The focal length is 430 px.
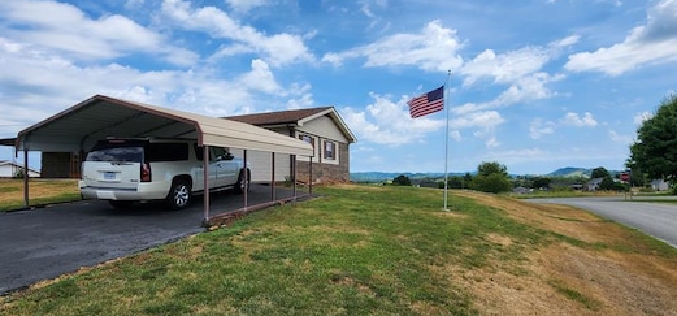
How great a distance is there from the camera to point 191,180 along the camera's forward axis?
11075 mm

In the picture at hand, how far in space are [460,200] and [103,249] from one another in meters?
14.6

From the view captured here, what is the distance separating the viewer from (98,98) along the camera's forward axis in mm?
9443

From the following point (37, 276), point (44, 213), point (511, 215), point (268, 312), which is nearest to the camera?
point (268, 312)

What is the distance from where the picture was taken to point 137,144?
381 inches

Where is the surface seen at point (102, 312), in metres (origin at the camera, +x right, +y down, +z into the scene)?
(-2.23, 1.46, 4.01)

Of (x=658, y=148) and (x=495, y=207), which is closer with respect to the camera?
(x=495, y=207)

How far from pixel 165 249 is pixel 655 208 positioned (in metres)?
25.8

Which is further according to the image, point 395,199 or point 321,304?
point 395,199

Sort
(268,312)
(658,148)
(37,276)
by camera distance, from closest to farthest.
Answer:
(268,312) → (37,276) → (658,148)

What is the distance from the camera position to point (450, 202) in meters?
17.2

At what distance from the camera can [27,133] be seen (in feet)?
35.3

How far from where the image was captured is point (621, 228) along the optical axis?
14951 mm

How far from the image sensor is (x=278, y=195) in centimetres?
1484

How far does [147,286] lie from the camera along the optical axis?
4745 millimetres

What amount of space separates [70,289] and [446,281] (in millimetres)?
4828

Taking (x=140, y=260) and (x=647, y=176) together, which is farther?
(x=647, y=176)

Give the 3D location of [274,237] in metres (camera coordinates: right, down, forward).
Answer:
(-1.14, 1.43, 7.63)

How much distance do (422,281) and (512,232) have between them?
21.7ft

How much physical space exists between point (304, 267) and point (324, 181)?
17.6 metres

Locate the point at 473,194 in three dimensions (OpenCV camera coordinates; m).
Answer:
(7.75, 2.09, 24.34)

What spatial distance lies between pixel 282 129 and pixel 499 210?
10.6 metres

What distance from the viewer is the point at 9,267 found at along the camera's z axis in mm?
5538
